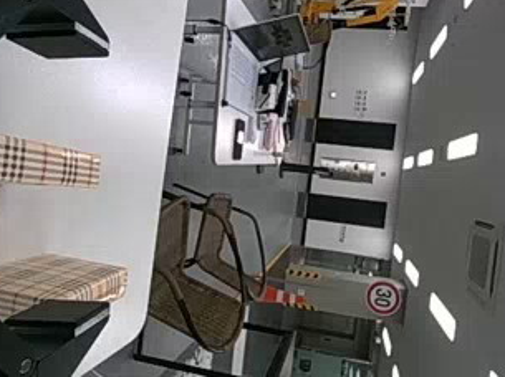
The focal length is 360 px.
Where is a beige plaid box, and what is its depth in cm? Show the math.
Pixel: (20, 161)
Edges: (37, 184), (40, 143)
Size in the image = √((40 − 37)² + (184 − 143)²) = 41 px
Real size ≈ 3.1 cm
Depth = focal length × real size ÷ size in the image = 360 × 3.1 ÷ 41 = 27.2 cm
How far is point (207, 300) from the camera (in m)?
1.630
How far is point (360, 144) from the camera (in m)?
9.754
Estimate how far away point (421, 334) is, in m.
5.894
